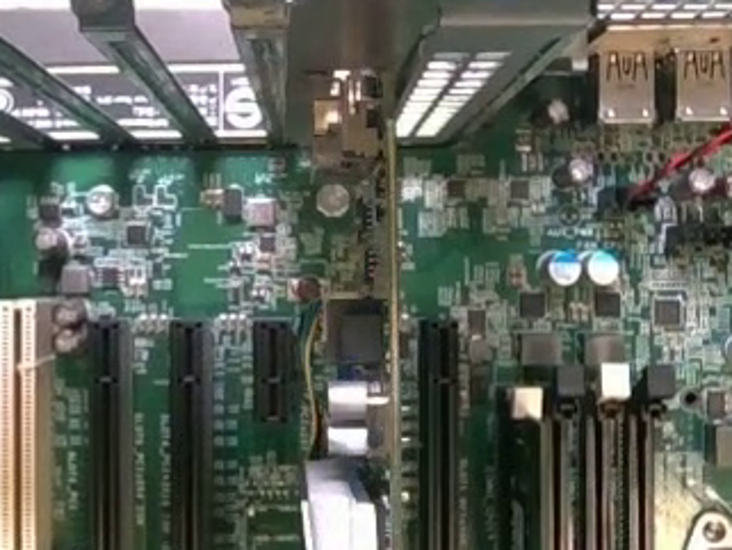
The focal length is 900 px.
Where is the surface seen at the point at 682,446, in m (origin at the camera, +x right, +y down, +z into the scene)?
(0.078, 0.042, 0.232)

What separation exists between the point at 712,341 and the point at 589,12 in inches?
5.30

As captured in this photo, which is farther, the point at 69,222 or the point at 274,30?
the point at 69,222

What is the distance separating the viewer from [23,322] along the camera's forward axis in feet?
0.68

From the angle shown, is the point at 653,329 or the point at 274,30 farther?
the point at 653,329

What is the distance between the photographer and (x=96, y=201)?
8.75 inches

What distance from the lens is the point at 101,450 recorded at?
0.22 meters

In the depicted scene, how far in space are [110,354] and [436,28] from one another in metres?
0.13

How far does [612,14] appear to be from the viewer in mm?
190

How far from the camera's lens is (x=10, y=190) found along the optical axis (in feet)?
0.73

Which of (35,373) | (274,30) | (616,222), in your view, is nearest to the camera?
(274,30)

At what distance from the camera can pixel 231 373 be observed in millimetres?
225

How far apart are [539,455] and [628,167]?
7.5cm

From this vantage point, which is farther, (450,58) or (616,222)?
(616,222)

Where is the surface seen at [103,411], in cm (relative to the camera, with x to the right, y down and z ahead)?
(-6.6, 3.4, 22.0)

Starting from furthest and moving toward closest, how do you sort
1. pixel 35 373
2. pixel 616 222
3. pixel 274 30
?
pixel 616 222 > pixel 35 373 > pixel 274 30

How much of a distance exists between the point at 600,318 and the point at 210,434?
10.1 centimetres

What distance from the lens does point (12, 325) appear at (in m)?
0.21

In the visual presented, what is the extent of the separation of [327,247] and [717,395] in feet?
0.34

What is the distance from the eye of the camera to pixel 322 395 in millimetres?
225

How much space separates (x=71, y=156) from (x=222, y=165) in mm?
39

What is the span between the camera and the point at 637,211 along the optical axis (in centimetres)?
23.1

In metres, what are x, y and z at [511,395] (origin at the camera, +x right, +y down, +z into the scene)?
(0.033, 0.027, 0.210)
